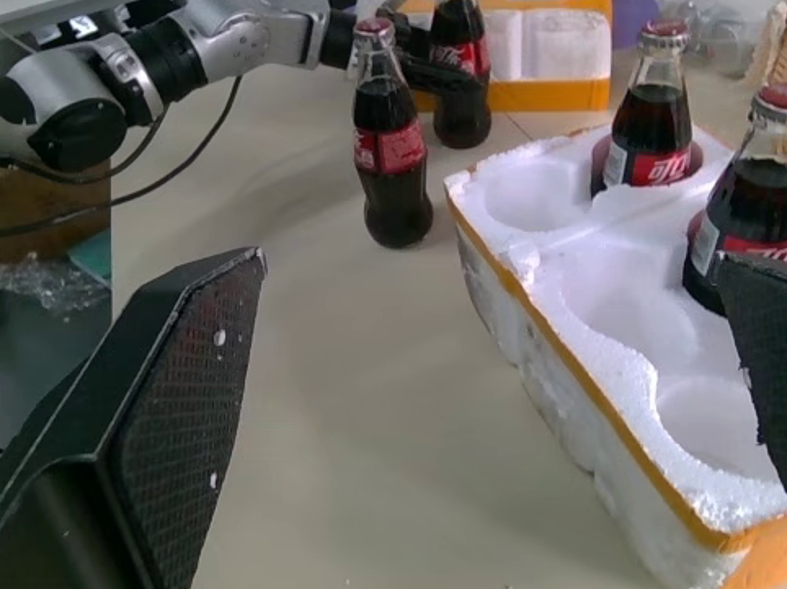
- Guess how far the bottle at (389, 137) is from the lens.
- 44.2 cm
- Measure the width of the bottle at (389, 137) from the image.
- 4.6 cm
